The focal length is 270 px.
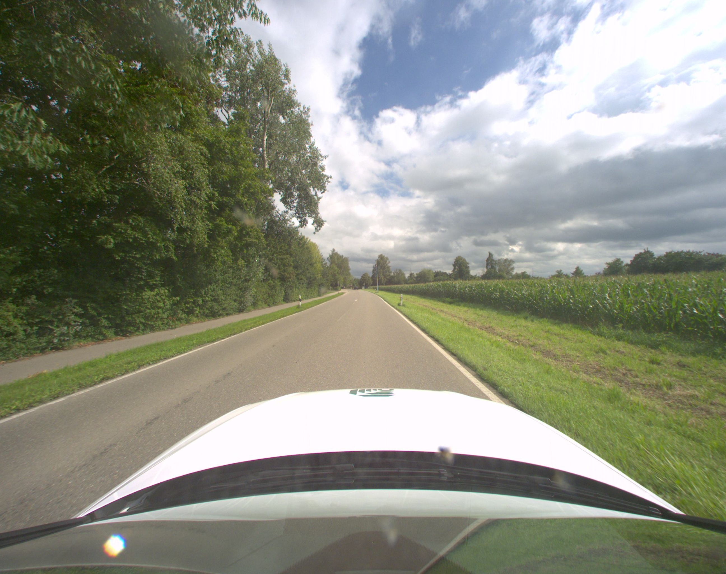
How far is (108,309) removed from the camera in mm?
10330

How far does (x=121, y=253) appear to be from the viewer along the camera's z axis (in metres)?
9.15

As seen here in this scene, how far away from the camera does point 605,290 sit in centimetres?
1092

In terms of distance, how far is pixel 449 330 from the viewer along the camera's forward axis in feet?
29.6

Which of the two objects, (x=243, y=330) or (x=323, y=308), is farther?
(x=323, y=308)

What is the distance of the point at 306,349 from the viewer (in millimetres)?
6741

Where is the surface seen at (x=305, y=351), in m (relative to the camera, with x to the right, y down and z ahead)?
(-1.49, 1.55, 6.47)

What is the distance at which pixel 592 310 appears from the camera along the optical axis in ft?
37.8

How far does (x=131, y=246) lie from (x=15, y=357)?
163 inches

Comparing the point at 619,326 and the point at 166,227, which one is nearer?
the point at 619,326

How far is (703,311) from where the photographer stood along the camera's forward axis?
7062 mm

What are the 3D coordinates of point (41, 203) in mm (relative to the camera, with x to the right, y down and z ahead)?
(-8270, -2054, 6867)

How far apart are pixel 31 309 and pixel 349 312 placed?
12.3 metres

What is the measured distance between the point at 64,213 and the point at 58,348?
4.42 m

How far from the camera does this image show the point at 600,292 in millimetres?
10787

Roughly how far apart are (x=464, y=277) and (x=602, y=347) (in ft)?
76.4

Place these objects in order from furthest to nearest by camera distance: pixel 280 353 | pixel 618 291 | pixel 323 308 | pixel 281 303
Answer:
pixel 281 303
pixel 323 308
pixel 618 291
pixel 280 353

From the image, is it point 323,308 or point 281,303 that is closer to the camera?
point 323,308

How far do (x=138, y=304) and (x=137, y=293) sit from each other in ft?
3.36

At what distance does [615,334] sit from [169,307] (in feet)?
58.4

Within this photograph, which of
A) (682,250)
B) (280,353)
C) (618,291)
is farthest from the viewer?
(682,250)

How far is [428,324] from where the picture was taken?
33.1 feet

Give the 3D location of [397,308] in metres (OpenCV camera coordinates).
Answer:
(1.98, 1.51, 18.36)
